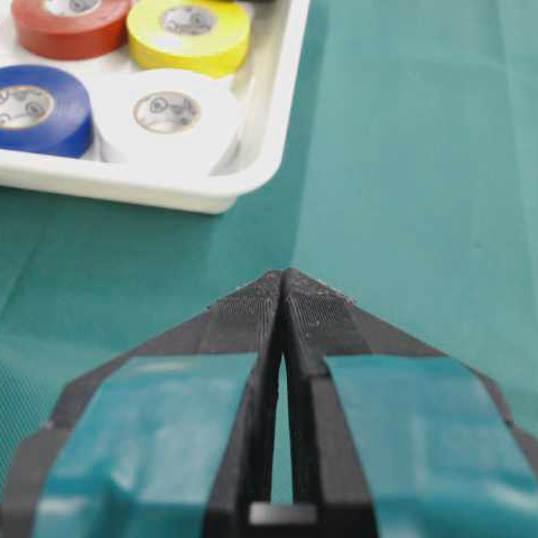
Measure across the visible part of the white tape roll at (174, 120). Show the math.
Actual size ~ 6.5 cm
Opposite edges: (95, 122), (240, 122)
Apparent size = 240 - 95 = 145 px
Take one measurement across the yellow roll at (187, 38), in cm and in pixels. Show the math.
Actual size ~ 6.3 cm
Opposite edges: (129, 38), (249, 38)
Apparent size = 249 - 129 = 120 px
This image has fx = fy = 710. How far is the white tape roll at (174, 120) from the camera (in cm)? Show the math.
Distance from the camera = focal length * actual size / apparent size = 710 * 6.5 / 145 = 31.8 cm
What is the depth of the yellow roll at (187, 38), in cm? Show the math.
Distance from the camera = focal length * actual size / apparent size = 710 * 6.3 / 120 = 37.3 cm
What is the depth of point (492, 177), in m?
0.347
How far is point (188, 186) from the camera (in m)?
0.283
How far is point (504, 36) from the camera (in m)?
0.432
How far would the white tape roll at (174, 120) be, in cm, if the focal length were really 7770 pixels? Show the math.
Distance from the camera = focal length * actual size / apparent size = 7770 * 6.5 / 145 = 348.3 cm
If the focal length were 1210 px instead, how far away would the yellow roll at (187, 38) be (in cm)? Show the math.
Distance from the camera = focal length * actual size / apparent size = 1210 * 6.3 / 120 = 63.5 cm
